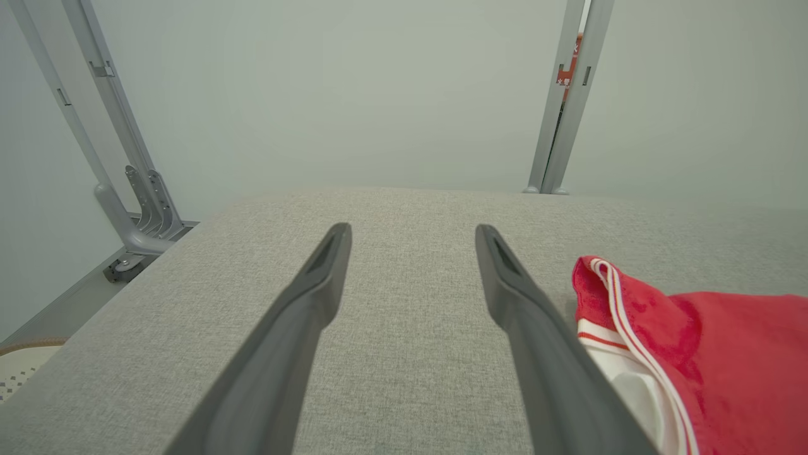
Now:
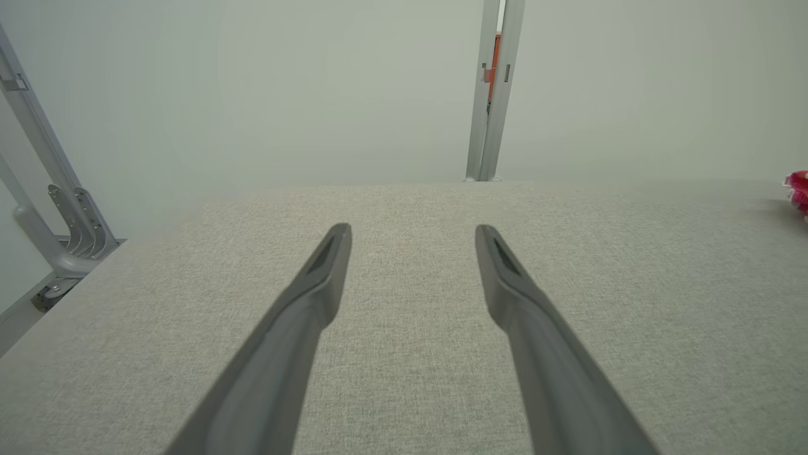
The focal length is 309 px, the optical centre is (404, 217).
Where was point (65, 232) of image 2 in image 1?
[137, 210]
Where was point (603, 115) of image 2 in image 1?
[693, 128]
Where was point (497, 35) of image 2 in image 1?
[579, 37]
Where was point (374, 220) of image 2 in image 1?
[440, 231]
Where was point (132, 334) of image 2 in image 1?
[196, 331]
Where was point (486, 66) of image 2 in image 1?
[563, 67]
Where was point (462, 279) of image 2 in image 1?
hidden
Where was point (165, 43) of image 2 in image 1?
[239, 37]
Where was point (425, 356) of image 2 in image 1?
[504, 400]
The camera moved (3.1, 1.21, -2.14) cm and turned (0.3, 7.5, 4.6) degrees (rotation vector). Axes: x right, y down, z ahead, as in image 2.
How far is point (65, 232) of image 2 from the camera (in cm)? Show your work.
Same point in image 1: (137, 210)
Lens distortion: too large to triangulate
Depth by eye ≈ 82.3 cm
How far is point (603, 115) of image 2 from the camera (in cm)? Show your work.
Same point in image 1: (693, 128)
Lens distortion: too large to triangulate
Depth by eye ≈ 70.7 cm
